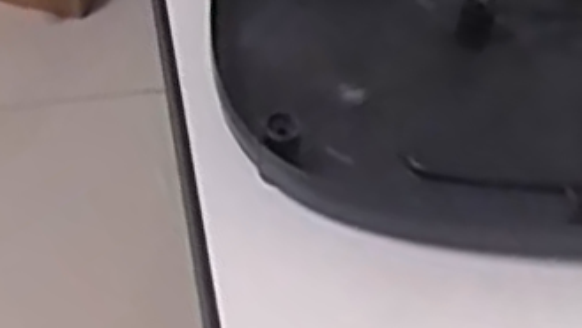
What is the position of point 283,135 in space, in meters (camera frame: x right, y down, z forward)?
(-0.002, -0.008, 0.337)

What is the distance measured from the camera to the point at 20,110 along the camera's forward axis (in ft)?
4.376

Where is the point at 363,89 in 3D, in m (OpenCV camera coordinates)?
(0.024, -0.025, 0.373)

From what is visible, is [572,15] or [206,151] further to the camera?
[572,15]

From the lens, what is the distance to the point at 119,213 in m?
1.411

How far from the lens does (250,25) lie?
386mm

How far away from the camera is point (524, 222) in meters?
0.344

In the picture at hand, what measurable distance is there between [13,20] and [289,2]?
109.0 centimetres

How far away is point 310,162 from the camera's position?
344 millimetres

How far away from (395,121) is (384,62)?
27mm

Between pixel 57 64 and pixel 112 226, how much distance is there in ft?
0.682

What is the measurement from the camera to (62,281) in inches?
56.10

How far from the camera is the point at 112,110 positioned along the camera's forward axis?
135.1 centimetres

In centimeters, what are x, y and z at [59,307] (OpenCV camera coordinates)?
(-28.8, 17.9, 143.7)

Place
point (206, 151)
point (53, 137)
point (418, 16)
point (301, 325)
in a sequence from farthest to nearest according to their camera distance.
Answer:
point (53, 137) > point (418, 16) > point (206, 151) > point (301, 325)

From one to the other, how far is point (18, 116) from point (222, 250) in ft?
3.438

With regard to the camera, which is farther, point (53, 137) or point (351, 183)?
point (53, 137)

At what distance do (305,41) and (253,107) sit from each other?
3.7 centimetres

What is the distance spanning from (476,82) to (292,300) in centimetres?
10.6

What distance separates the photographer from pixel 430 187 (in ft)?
1.148

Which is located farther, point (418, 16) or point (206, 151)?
point (418, 16)

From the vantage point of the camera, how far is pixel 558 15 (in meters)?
0.408

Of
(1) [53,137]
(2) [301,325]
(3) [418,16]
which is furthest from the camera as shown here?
(1) [53,137]
